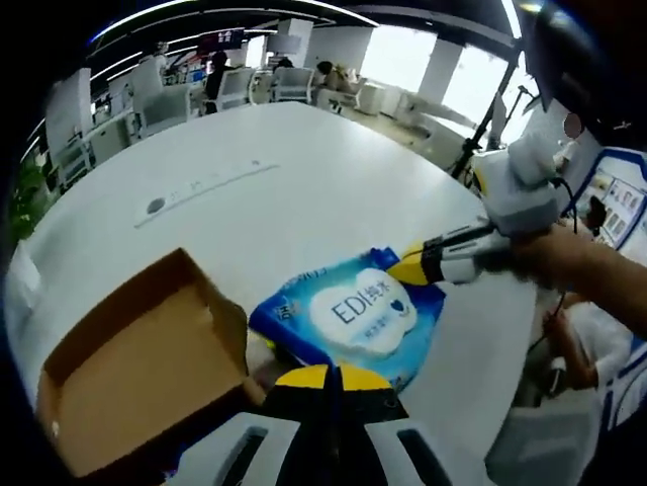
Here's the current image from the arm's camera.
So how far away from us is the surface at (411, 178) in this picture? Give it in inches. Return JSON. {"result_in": 17.9}
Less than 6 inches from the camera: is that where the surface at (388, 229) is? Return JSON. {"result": false}
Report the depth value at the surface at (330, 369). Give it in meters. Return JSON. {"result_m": 0.105}
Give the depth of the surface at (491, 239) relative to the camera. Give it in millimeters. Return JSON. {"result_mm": 145}
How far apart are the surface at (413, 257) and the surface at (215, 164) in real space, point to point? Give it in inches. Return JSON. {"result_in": 16.2}
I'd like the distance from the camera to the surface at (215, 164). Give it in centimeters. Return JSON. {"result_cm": 35.6}
